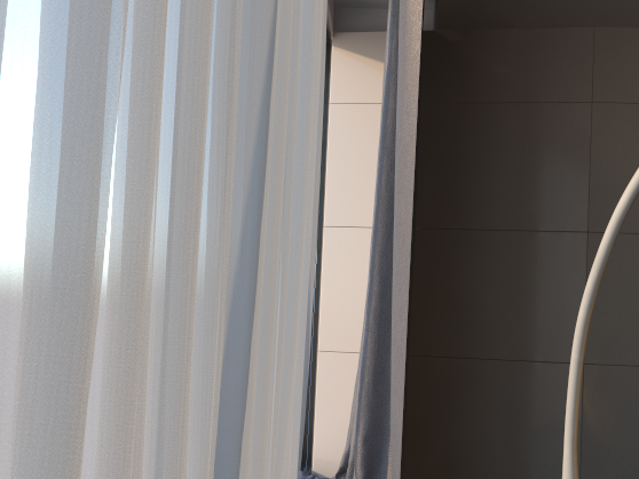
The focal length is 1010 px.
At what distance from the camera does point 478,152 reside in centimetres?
543

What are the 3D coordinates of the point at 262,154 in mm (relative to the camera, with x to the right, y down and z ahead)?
(-108, -165, 1990)

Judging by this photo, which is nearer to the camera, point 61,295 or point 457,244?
point 61,295

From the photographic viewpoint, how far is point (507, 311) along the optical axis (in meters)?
5.30

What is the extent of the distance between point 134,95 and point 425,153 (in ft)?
14.8

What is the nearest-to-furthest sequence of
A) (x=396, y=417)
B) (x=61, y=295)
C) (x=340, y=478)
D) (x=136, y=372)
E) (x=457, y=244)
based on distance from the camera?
(x=61, y=295), (x=136, y=372), (x=396, y=417), (x=340, y=478), (x=457, y=244)

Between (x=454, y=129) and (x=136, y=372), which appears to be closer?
(x=136, y=372)

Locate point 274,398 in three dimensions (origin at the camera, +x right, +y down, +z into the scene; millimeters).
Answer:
(-118, 422, 2687)

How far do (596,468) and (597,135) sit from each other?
1754 mm

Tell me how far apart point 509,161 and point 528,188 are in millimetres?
180

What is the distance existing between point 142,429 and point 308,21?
2.13 meters

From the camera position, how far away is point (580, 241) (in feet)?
17.1

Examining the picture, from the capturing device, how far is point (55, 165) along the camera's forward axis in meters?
0.86

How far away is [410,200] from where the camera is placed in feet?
11.4

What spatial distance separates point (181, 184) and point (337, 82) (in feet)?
14.6

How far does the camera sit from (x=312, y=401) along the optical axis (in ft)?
18.7

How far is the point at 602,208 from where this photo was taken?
205 inches

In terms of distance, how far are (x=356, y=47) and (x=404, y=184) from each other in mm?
2348

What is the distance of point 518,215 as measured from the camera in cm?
533

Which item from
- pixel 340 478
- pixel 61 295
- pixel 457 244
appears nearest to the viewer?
pixel 61 295

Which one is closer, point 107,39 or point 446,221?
point 107,39

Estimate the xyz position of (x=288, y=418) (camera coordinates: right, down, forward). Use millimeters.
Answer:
(-92, 534, 3004)

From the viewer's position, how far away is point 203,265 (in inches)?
63.2
